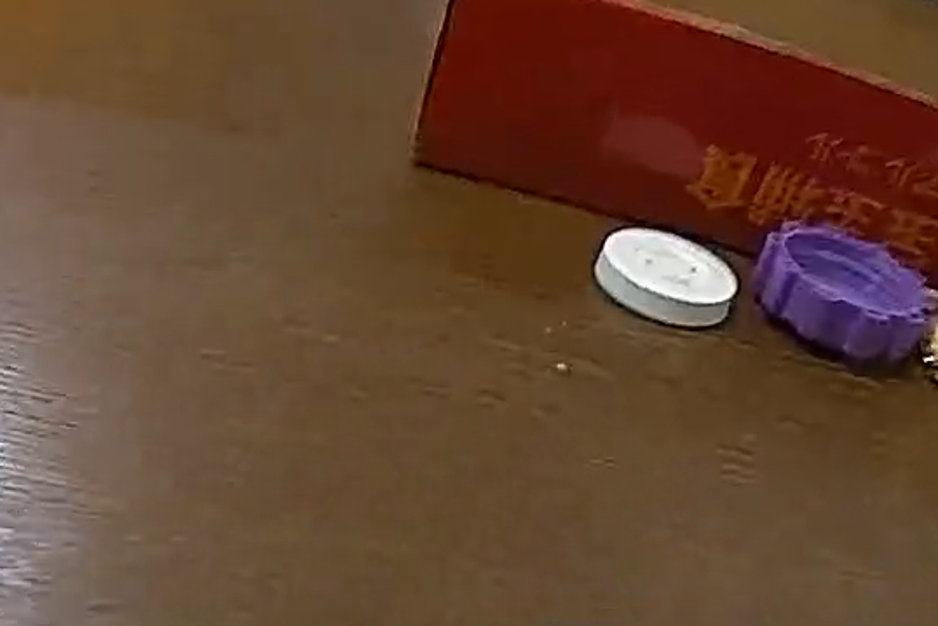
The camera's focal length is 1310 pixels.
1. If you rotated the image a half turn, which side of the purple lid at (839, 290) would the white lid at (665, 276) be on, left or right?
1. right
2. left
1
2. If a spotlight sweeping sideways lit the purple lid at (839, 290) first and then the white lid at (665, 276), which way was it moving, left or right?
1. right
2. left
2
